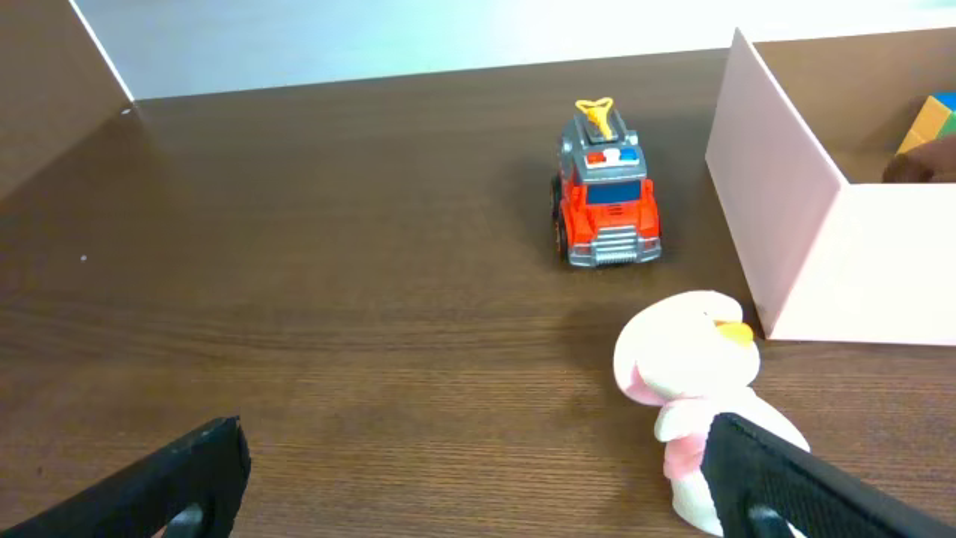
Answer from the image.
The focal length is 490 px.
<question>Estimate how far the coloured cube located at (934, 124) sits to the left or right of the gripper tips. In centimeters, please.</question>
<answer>I'd say 29.9 centimeters to the right.</answer>
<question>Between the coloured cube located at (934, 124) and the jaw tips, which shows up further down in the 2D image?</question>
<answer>In the 2D image, the jaw tips appear further down.</answer>
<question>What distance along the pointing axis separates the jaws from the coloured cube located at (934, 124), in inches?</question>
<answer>Roughly 10.1 inches.</answer>
